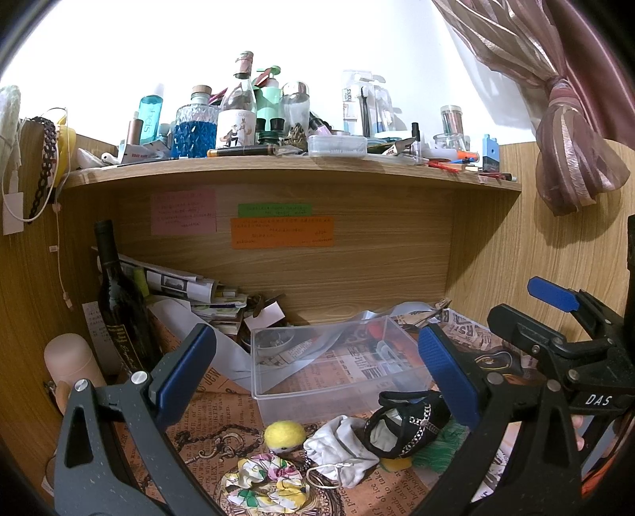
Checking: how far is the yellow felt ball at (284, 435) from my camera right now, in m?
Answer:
0.214 m
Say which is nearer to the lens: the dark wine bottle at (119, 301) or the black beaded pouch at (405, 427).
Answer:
the black beaded pouch
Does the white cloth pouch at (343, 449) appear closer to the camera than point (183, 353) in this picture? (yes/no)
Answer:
no
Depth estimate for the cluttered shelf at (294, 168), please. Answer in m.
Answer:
0.250 m
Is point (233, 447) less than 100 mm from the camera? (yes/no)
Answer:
no
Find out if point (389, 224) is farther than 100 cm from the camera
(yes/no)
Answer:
no
